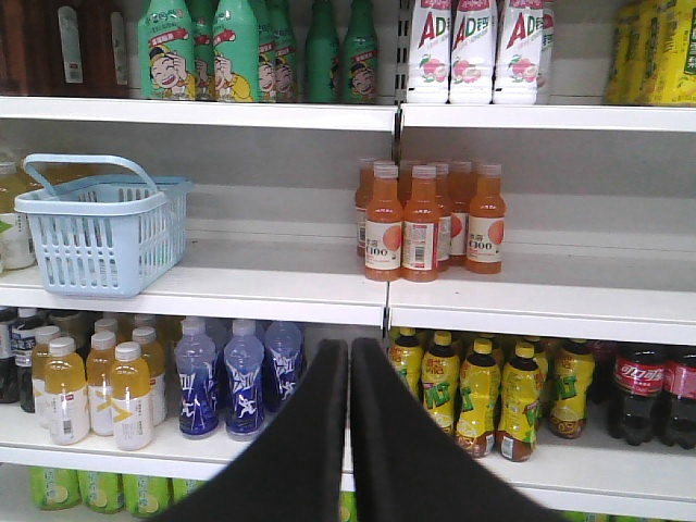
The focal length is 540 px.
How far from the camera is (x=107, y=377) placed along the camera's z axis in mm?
942

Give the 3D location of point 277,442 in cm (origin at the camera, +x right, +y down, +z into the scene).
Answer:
(-0.9, 2.8, 7.6)

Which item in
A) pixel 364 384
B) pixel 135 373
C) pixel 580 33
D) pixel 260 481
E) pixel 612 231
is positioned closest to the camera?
pixel 260 481

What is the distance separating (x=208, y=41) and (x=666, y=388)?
959 mm

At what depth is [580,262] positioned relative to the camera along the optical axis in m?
1.054

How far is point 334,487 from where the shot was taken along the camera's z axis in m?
0.067

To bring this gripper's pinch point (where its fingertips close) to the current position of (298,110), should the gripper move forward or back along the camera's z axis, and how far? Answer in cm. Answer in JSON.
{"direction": "forward", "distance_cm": 62.6}

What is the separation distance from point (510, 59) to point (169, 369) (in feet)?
2.733

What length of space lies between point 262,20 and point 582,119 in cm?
49.9

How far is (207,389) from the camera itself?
0.966 meters

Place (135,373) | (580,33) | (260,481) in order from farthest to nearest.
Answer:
1. (580,33)
2. (135,373)
3. (260,481)

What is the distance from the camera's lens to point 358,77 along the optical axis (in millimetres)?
987

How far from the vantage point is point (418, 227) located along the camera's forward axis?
2.938 feet

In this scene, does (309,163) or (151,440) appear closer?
(151,440)

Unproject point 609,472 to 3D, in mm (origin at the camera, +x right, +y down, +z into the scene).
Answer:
(441, 379, 902)

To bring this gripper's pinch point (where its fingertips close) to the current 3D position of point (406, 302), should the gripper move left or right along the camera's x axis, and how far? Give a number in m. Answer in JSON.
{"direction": "right", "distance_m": 0.094}

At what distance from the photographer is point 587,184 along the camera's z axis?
1074 mm

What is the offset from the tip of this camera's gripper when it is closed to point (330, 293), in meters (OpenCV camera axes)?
(-0.025, 0.048, 0.749)

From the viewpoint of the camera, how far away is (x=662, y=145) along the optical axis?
1038 millimetres

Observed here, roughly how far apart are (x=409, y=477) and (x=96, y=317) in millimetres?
1128

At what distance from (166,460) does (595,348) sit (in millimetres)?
788

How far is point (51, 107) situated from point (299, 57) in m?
0.464

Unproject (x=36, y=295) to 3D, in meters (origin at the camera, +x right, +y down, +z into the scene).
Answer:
(-0.489, 0.079, 0.860)

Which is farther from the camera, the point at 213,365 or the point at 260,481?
the point at 213,365

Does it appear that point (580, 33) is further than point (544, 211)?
No

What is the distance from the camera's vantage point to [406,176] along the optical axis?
3.093 feet

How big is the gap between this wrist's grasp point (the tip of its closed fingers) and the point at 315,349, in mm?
1119
